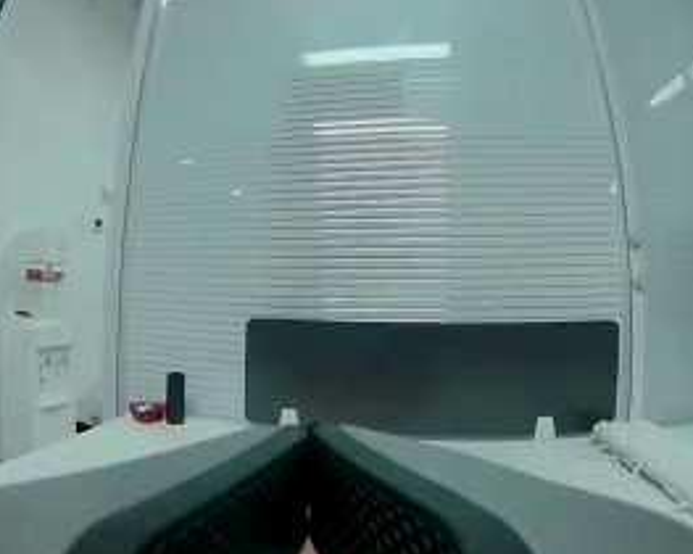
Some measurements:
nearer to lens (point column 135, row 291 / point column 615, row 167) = Point column 615, row 167.
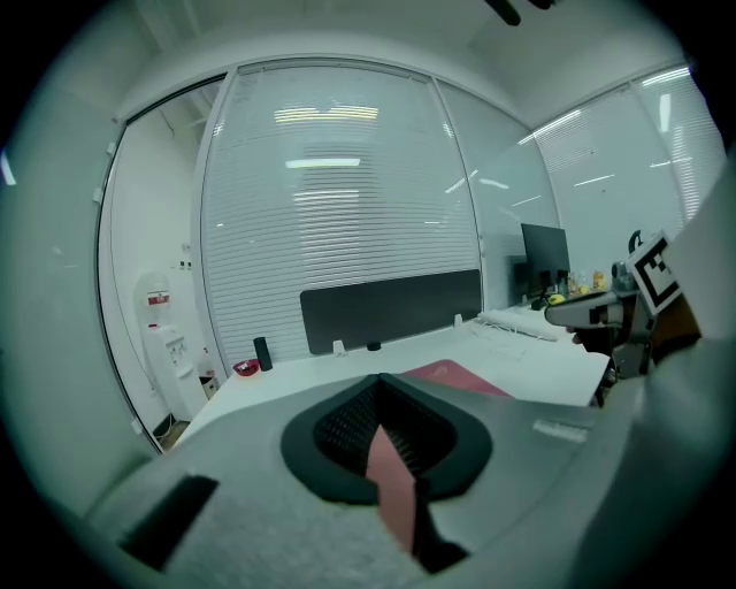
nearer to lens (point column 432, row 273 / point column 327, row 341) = Point column 327, row 341.
